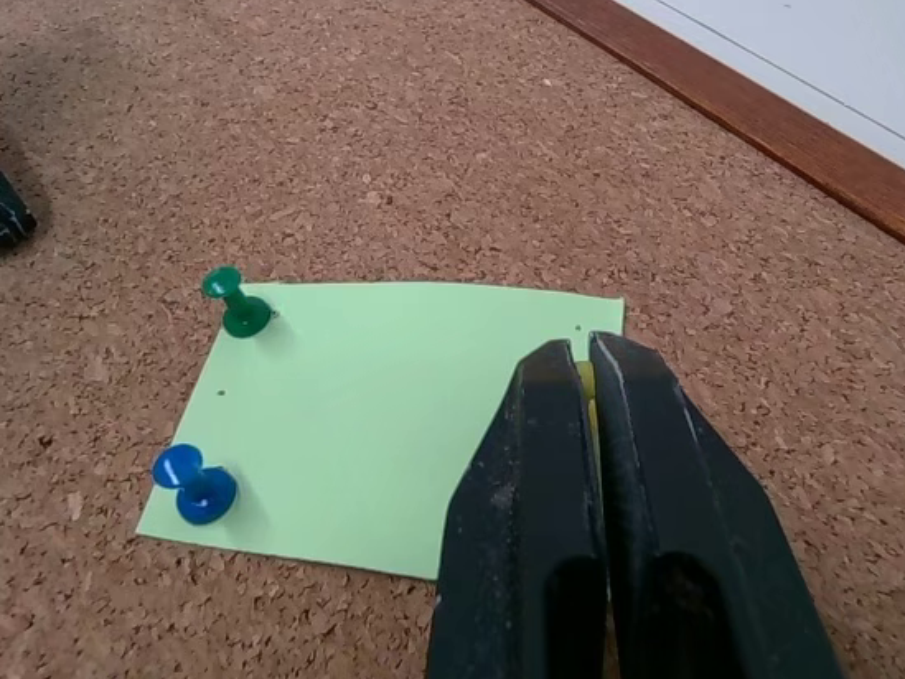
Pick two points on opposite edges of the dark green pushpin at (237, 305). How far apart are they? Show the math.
True size ≈ 1.5 cm
Opposite edges: (208, 272), (260, 332)
Size in the image = sqrt((260 - 208)^2 + (332 - 272)^2) = 79 px
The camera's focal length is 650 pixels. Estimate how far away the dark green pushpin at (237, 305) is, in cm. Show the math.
Depth = focal length * true size / size in the image = 650 * 1.5 / 79 = 12.3 cm
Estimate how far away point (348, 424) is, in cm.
11.0
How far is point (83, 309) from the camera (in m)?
0.13
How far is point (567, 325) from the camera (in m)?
0.12
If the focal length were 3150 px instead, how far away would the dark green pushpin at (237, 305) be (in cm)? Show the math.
Depth = focal length * true size / size in the image = 3150 * 1.5 / 79 = 59.8 cm
